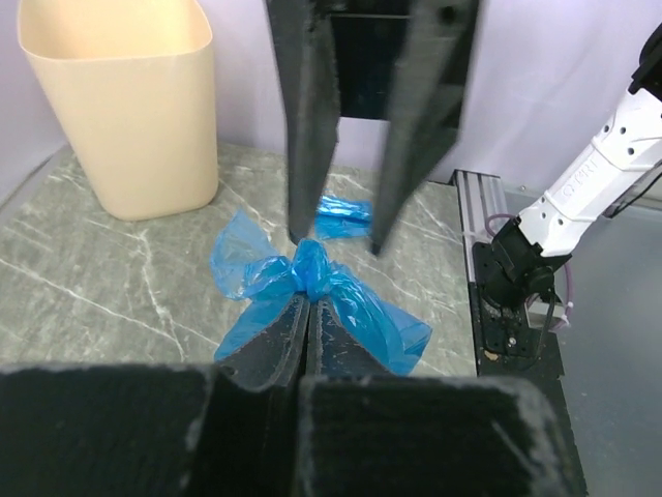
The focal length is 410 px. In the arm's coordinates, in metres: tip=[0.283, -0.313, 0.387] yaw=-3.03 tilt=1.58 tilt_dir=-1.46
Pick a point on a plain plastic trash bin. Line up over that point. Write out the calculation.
Plain plastic trash bin: pixel (122, 67)
Going straight down, the gripper lands at: (289, 489)
Offset right in the picture ≈ -0.213 m
Offset up in the picture ≈ 0.347 m
Picture right, in the arm's axes = (cos(yaw), sin(yaw)) = (cos(-3.03), sin(-3.03)) = (-0.994, -0.111)
Picture up, in the arm's axes = (-sin(yaw), cos(yaw)) = (0.111, -0.994)
Move = offset right × picture right + offset up × picture up = -0.213 × (-0.994, -0.111) + 0.347 × (0.111, -0.994) = (0.250, -0.321) m
Target = tip + move = (0.283, -0.313) + (0.250, -0.321) = (0.533, -0.634) m
Distance to move = √(0.250² + (-0.321)²) = 0.407 m
Already lined up (within 0.02 m)? 0.407 ≥ 0.02, so no
